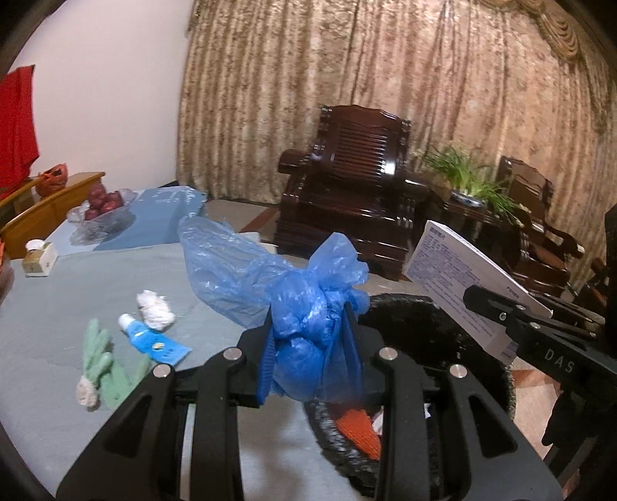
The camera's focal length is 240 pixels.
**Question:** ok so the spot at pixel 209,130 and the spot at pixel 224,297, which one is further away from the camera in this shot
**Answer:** The spot at pixel 209,130.

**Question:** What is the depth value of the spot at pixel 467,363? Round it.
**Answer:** 1 foot.

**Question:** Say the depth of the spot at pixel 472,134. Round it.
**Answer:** 5 feet.

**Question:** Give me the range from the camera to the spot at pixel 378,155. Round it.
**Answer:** 5 feet.

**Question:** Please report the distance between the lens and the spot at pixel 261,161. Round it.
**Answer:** 7 feet.

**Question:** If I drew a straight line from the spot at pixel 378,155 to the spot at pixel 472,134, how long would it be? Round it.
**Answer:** 3 feet.

